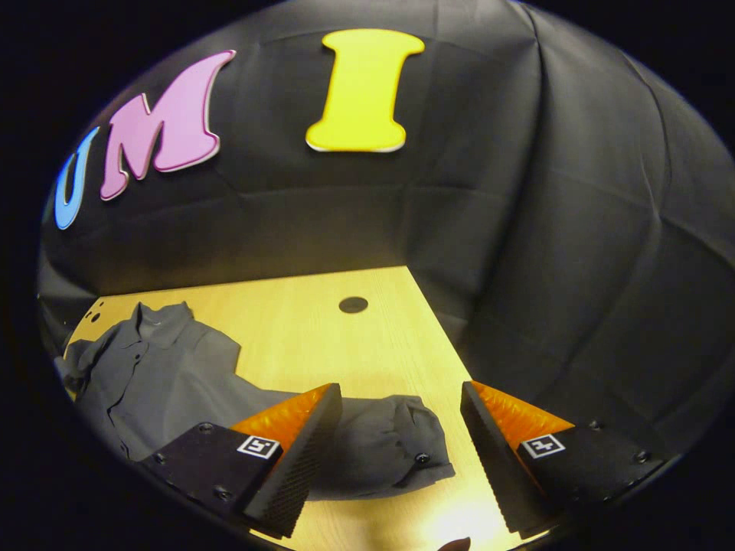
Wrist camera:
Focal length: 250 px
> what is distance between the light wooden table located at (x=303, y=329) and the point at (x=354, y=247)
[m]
0.233 m
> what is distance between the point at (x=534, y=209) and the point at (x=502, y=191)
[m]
0.087 m
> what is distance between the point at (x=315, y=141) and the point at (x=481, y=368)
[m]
0.637 m
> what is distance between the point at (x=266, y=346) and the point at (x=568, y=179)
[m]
0.594 m
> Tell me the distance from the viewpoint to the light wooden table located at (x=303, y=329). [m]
0.380 m
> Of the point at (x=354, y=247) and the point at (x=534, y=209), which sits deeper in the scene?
the point at (x=354, y=247)
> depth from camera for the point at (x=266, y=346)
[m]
0.344 m
